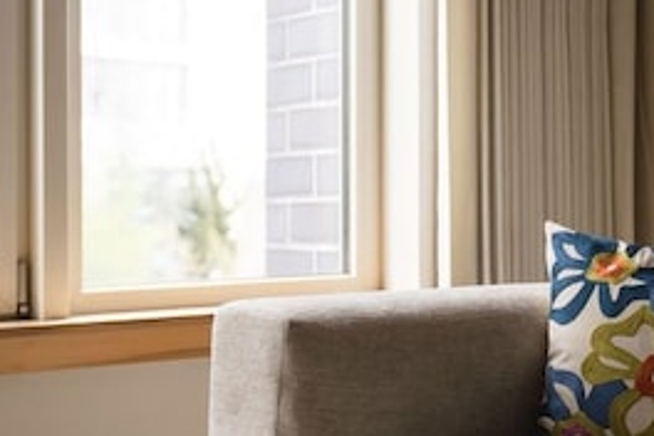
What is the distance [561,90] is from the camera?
11.7ft

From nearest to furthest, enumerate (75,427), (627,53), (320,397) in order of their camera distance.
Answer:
(320,397), (75,427), (627,53)

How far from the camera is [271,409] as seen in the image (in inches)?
93.0

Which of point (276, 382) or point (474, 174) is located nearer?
point (276, 382)

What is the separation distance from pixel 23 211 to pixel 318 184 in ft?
2.20

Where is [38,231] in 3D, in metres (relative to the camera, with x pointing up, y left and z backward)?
(-0.02, 0.50, -3.07)

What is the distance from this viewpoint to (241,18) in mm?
3430

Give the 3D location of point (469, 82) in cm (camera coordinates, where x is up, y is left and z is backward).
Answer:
(27, -28, -344)

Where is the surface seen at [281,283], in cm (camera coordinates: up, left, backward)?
(-13, 9, -342)

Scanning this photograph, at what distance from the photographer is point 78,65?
123 inches

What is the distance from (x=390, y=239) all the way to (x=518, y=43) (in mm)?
474

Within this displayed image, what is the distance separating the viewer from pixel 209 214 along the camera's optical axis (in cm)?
336

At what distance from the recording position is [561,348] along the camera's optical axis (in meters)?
2.53

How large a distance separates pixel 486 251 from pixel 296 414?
1187mm

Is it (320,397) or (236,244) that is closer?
(320,397)

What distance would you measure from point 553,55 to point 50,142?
3.51 ft

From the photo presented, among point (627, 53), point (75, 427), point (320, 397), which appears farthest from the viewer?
point (627, 53)

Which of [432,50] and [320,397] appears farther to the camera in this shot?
[432,50]

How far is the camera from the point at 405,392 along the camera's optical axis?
2442 millimetres

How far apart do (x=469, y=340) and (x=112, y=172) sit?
0.94m

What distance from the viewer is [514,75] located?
3493 millimetres

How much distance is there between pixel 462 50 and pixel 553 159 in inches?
12.1

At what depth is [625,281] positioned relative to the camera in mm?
2523
